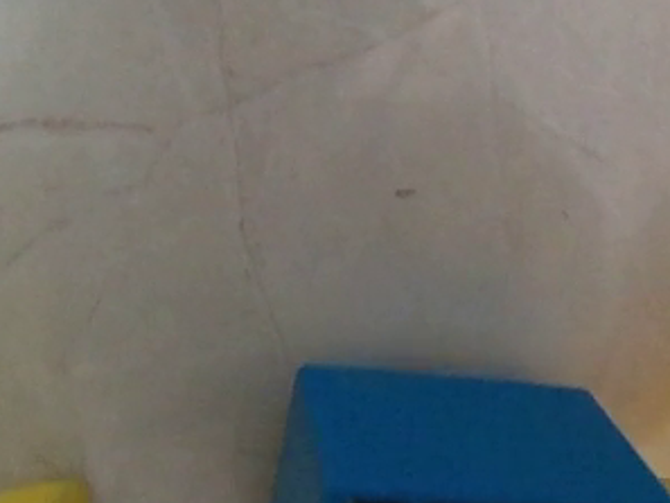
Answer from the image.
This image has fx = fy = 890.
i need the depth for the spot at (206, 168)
~3.3 in
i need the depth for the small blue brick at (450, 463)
~3.1 in
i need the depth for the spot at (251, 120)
~3.2 in
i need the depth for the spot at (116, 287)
~3.4 in
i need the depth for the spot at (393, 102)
~3.3 in
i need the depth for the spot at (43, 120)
~3.1 in
